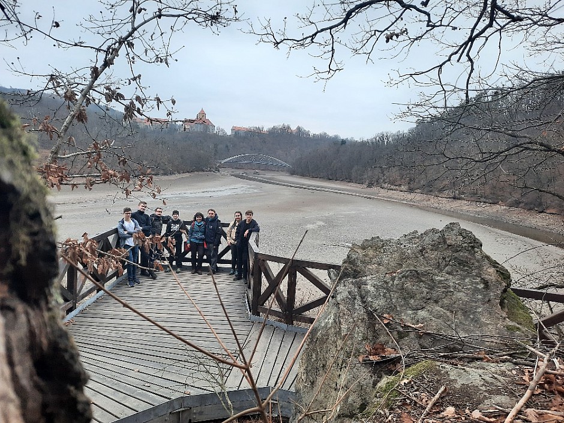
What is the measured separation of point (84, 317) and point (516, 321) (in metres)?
6.09

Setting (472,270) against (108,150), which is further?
(472,270)

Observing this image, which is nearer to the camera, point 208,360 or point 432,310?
point 432,310

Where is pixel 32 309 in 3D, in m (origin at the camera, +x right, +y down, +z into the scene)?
(-0.48, 0.19, 0.71)

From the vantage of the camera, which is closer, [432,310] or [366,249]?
[432,310]

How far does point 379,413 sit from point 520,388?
2.52 ft

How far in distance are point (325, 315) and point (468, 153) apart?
3107mm

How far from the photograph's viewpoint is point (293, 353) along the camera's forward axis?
17.0ft

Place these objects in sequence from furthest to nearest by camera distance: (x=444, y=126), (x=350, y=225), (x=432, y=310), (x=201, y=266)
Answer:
(x=350, y=225)
(x=201, y=266)
(x=444, y=126)
(x=432, y=310)

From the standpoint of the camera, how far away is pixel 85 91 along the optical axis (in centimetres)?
285

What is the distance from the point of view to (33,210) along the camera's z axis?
72 cm

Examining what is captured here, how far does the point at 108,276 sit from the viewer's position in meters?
7.42

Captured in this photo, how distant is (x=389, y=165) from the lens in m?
4.85

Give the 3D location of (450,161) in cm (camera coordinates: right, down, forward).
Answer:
(216, -65, 474)

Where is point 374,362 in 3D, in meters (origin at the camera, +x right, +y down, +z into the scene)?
(0.69, 1.13, 2.75)

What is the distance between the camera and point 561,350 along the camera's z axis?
88.1 inches

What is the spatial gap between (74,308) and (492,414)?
248 inches

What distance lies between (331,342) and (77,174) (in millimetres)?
2519

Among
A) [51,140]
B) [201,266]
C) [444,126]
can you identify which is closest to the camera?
[51,140]

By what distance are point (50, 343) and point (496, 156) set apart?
4.94 m

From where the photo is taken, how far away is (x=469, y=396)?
6.59 feet

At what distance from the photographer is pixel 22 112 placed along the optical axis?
14.3ft

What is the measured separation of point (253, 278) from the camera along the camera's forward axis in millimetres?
6262
